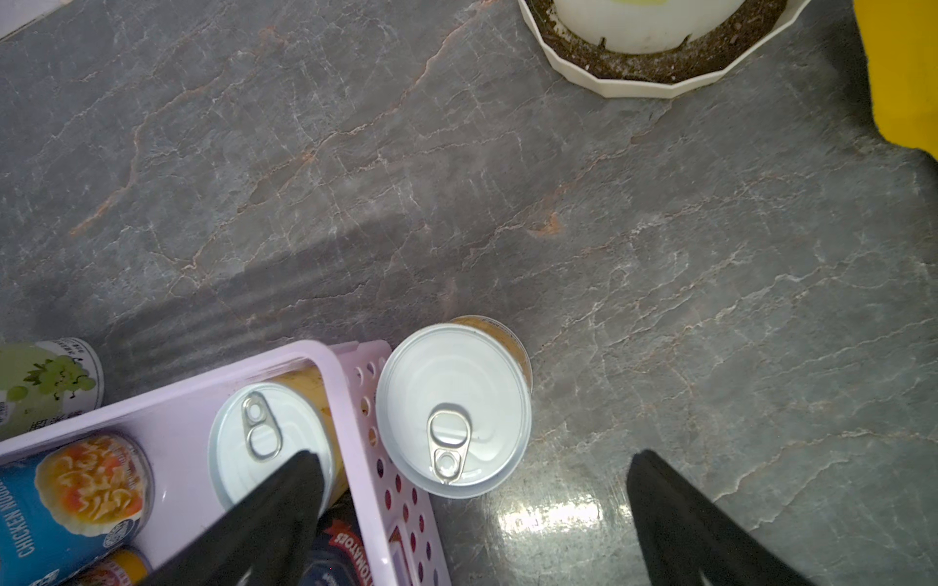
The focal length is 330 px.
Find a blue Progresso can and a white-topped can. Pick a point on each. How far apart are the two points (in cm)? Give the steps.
Blue Progresso can: at (105, 499), depth: about 22.8 cm
White-topped can: at (454, 385), depth: about 15.4 cm
Difference in the image plane: about 26.3 cm
Depth difference = 22.8 - 15.4 = 7.4 cm
Straight-line distance = sqrt(difference in the image plane^2 + depth difference^2) = sqrt(26.3^2 + 7.4^2) = 27.3 cm
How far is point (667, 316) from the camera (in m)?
0.193
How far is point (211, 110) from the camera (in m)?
0.258
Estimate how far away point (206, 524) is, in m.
0.245
